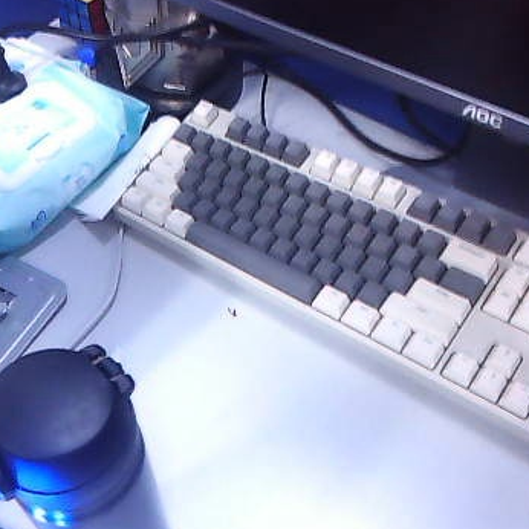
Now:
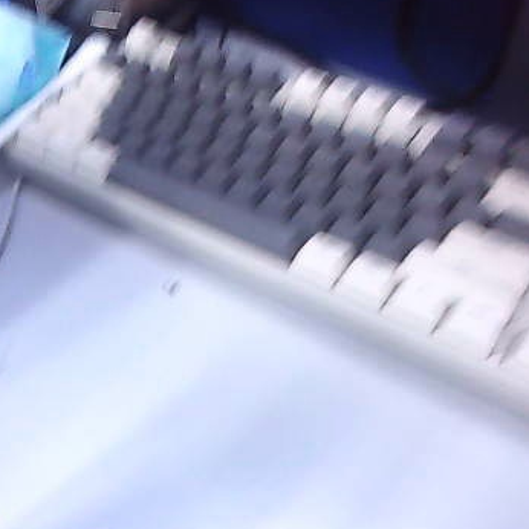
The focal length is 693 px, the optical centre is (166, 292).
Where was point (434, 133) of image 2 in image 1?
[410, 204]
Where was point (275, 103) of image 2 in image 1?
[301, 176]
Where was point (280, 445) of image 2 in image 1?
[305, 422]
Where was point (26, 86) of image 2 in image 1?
[121, 148]
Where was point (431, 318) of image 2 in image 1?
[400, 342]
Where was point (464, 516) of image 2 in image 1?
[412, 464]
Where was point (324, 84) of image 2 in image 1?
[336, 162]
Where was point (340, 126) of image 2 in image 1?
[346, 197]
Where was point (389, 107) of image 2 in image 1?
[380, 183]
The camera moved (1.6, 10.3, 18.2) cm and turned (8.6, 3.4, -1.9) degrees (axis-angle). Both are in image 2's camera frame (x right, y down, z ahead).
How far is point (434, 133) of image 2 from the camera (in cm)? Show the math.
In image 1: (410, 204)
Lens distortion: small
Corrected for the turn = (410, 204) rotated by (-8.6, -3.4, 1.9) degrees = (364, 316)
Parallax in y = 316 - 133 = 183 px
Pixels from centre = 316 - 292 = 24 px
Depth = (focal length × move down - pixels from centre × move ahead) / parallax = (693 × 10.3 - 24 × 18.2) / 183 = (7137.9 - 436.8) / 183 = 6701.1 / 183 = 36.6 cm
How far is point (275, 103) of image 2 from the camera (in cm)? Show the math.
In image 1: (301, 176)
Lens distortion: small
Corrected for the turn = (301, 176) rotated by (-8.6, -3.4, 1.9) degrees = (259, 285)
Parallax in y = 285 - 103 = 182 px
Pixels from centre = 285 - 292 = -7 px
Depth = (focal length × move down - pixels from centre × move ahead) / parallax = (693 × 10.3 - (-7) × 18.2) / 182 = (7137.9 - (-127.4)) / 182 = 7265.3 / 182 = 39.9 cm
